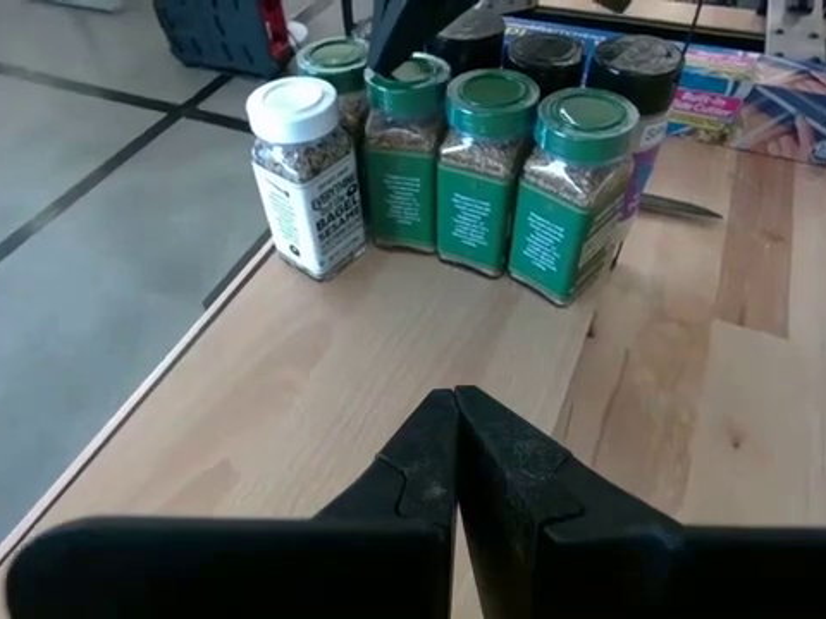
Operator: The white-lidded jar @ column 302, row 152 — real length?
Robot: I'd say 11.1 cm.
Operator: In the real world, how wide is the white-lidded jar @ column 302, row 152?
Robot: About 5.3 cm, judging by the image.
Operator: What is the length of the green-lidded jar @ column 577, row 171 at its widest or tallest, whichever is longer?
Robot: I'd say 11.1 cm.
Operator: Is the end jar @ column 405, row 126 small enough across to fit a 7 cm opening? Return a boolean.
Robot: true
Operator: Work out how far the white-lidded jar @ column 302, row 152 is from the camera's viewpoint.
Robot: Estimated at 27.3 cm.
